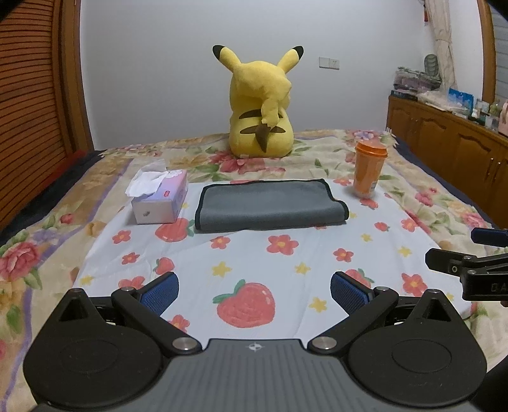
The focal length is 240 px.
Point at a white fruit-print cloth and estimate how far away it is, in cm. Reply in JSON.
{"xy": [247, 284], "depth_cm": 32.9}
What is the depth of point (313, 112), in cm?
169.3
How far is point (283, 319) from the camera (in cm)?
27.7
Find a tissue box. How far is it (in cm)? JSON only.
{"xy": [161, 206], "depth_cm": 43.4}
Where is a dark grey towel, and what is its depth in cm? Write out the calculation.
Location: (262, 205)
Edge pixels: (197, 208), (341, 201)
Size in pixels = √((341 − 197)² + (208 − 201)²) = 144 px
Physical size ≈ 29.3 cm
Distance from the camera = focal length × physical size ÷ size in pixels = 240 × 29.3 ÷ 144 = 48.8 cm
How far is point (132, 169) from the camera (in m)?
0.74
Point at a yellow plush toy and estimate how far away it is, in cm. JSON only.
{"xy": [260, 131], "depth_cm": 72.4}
